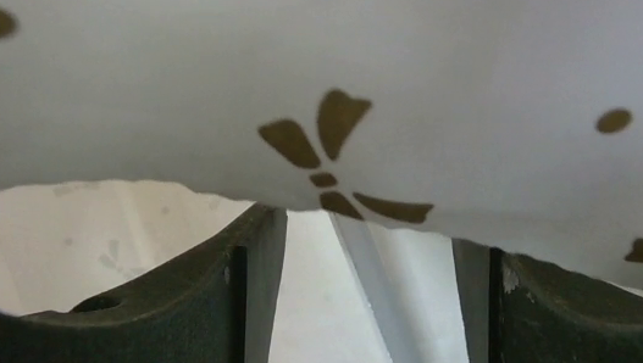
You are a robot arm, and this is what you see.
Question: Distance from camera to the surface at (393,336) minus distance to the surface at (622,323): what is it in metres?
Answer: 0.127 m

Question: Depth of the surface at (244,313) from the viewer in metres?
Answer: 0.104 m

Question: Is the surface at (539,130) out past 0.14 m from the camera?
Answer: nope

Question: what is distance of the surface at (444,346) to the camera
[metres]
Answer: 0.181 m

